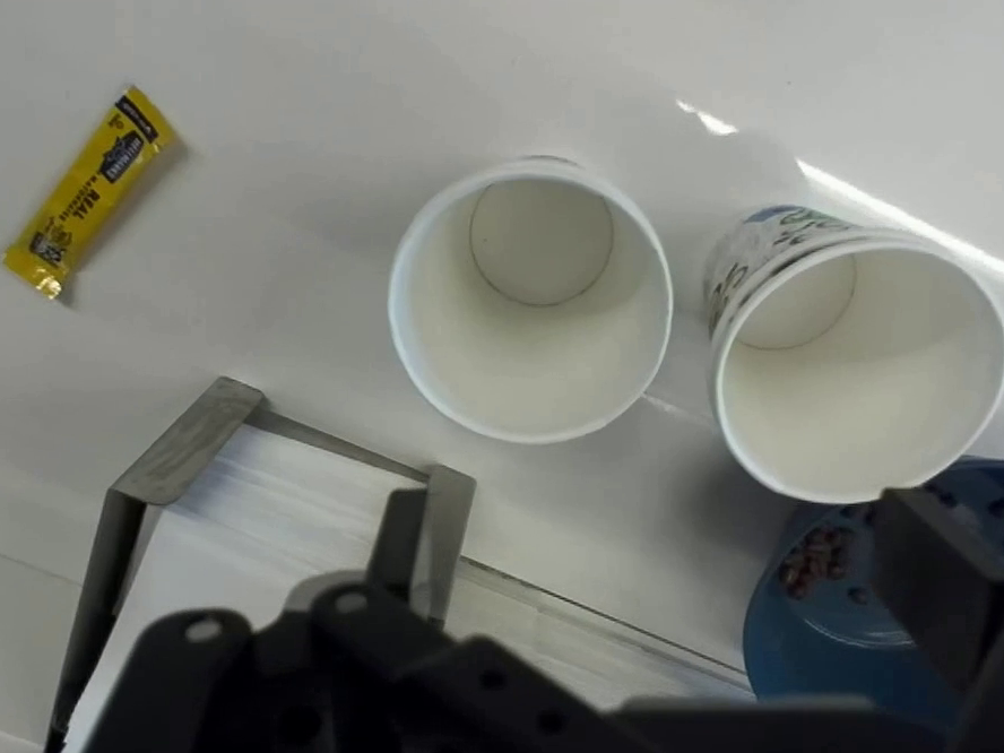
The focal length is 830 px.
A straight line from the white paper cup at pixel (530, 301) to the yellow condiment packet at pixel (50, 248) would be 22.1cm long.
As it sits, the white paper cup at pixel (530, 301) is 12.1cm tall.
